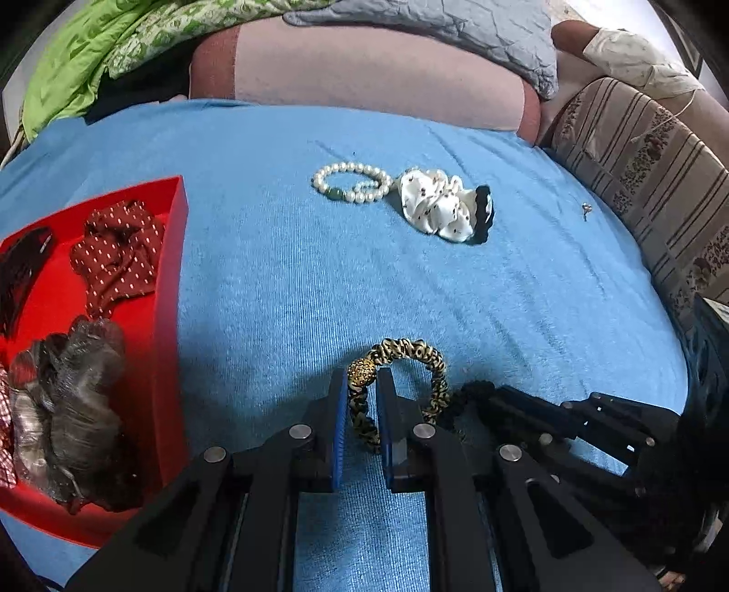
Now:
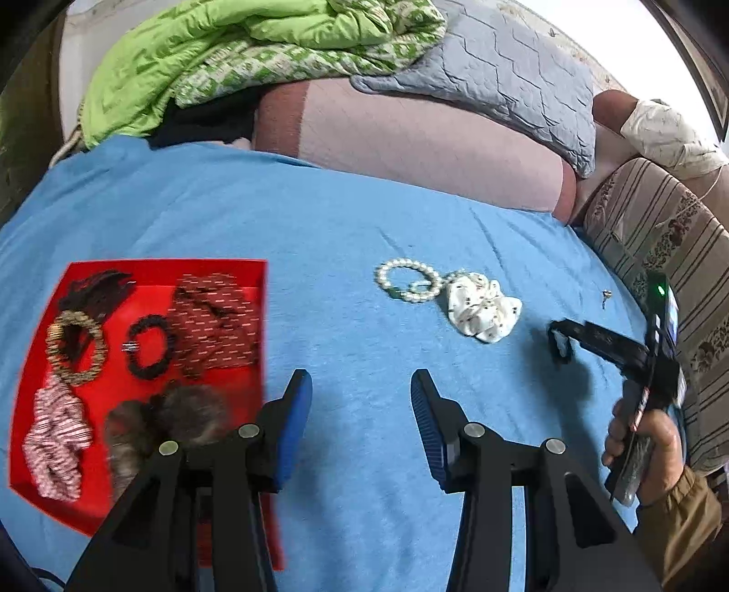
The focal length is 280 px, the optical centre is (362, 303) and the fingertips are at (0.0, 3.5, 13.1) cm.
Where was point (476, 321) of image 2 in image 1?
[435, 213]
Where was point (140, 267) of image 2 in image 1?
[55, 219]
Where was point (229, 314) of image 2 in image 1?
[133, 235]
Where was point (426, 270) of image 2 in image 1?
[372, 172]
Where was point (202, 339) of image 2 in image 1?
[102, 269]
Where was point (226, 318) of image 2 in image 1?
[130, 240]
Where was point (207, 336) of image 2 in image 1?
[107, 263]
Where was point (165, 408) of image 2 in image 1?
[63, 351]
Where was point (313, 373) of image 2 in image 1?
[234, 288]
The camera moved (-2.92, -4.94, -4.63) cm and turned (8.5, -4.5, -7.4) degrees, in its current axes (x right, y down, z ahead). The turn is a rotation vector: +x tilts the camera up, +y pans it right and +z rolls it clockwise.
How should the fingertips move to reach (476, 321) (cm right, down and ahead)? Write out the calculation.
Same point in image 1: (435, 213)
Lens distortion: too large to triangulate
Depth ~ 26.1 cm
Right of the camera ~ 11.2 cm
Down from the camera ~ 1.8 cm
From the fingertips = (right, down, depth) - fingertips = (11.2, 1.8, 26.1) - (0.0, 3.5, 13.1) = (11.2, -1.7, 13.0) cm
If I closed now, would that point be between the fingertips? no
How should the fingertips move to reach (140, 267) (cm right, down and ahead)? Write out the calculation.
Same point in image 1: (55, 219)
Lens distortion: too large to triangulate
Depth ~ 19.9 cm
Right of the camera ~ -20.7 cm
Down from the camera ~ -3.4 cm
From the fingertips = (right, down, depth) - fingertips = (-20.7, -3.4, 19.9) - (0.0, 3.5, 13.1) = (-20.7, -6.9, 6.8) cm
If I closed now, would that point be between the fingertips? no
